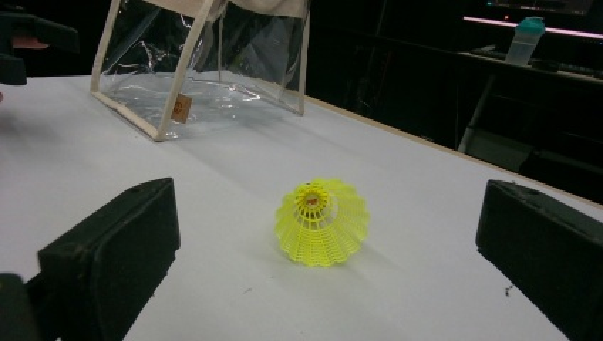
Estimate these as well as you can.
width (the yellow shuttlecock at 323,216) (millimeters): 67
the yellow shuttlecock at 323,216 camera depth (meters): 0.251
